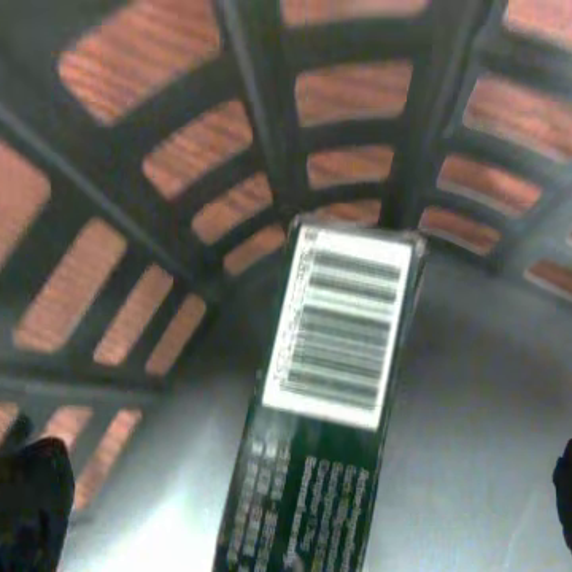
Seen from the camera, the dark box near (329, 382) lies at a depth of 8.1 cm.
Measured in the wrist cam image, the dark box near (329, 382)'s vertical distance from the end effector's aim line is 2.3 cm up.
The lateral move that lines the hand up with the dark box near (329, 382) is 0.4 cm to the right.
